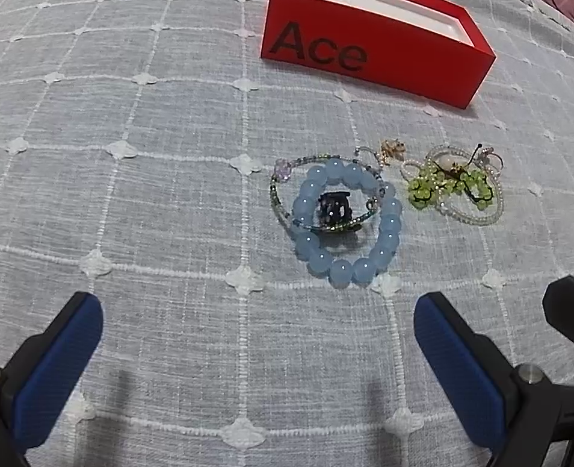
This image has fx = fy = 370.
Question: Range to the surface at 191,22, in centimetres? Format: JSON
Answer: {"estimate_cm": 27.1}

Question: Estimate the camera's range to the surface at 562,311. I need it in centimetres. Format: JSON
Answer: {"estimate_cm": 10.1}

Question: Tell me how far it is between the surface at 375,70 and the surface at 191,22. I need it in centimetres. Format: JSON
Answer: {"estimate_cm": 16.0}

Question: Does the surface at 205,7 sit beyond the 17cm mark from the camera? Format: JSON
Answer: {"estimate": true}

